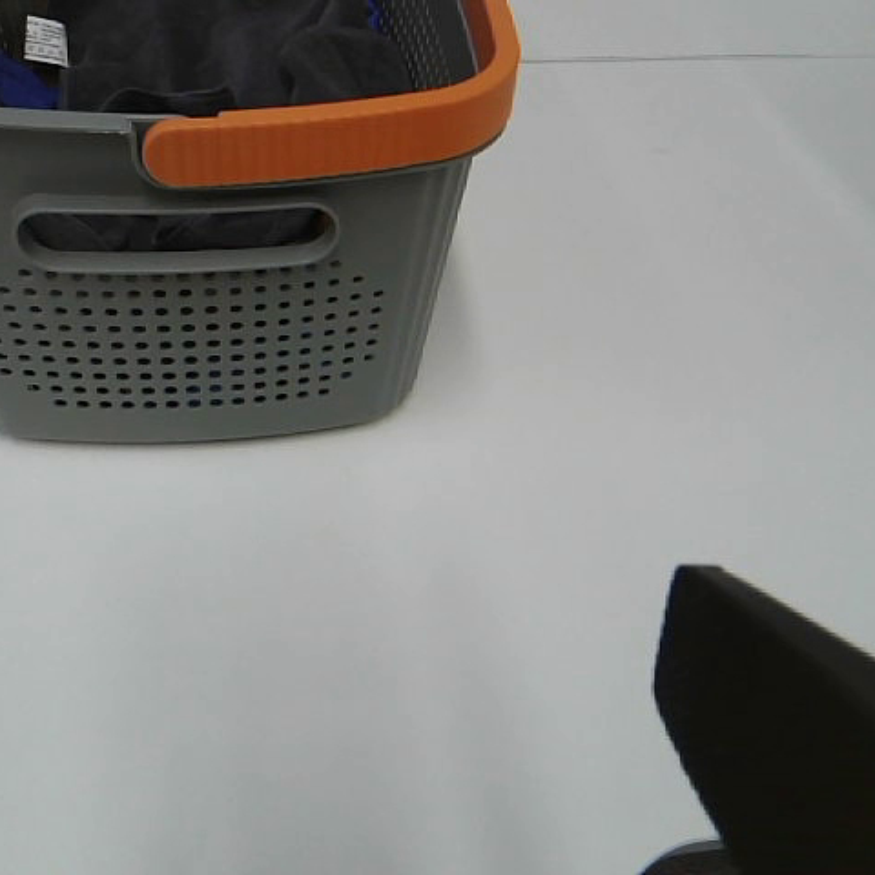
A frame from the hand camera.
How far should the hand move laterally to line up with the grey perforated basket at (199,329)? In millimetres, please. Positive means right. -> -41
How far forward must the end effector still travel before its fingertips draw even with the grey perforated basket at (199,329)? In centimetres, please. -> 26.2
